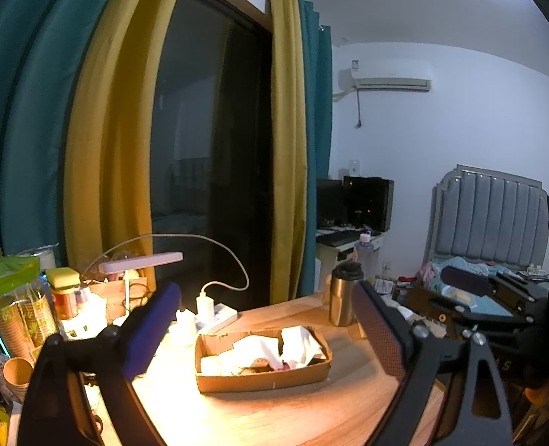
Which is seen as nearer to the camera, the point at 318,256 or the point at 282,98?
the point at 282,98

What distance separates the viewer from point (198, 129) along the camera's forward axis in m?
1.04

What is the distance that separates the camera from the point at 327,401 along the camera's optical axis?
1.101 ft

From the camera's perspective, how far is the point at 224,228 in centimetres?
122.7

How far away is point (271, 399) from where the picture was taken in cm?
34.6

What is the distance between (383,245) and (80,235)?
7.510ft

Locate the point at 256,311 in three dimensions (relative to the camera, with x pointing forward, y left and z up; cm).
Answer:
(66.8, 5.3, -26.8)

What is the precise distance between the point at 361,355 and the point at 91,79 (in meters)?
0.95

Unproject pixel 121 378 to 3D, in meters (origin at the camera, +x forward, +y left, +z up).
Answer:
(0.051, 0.050, -0.052)

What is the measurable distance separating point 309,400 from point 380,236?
5.523ft

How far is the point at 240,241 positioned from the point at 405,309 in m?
0.95

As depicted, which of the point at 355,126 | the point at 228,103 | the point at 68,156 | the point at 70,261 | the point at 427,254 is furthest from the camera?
the point at 355,126

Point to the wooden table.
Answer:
[265, 422]

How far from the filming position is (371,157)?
6.736ft

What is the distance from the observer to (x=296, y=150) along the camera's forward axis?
1.12 metres

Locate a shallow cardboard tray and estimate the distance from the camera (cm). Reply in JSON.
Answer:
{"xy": [265, 378], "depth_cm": 34.8}

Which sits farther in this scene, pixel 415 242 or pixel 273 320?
pixel 415 242

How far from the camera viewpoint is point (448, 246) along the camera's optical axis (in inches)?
67.36

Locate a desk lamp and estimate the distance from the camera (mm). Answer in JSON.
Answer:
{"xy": [141, 262], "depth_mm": 316}

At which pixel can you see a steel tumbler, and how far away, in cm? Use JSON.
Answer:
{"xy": [342, 296], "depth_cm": 56.1}

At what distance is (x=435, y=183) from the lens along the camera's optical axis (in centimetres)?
176.6
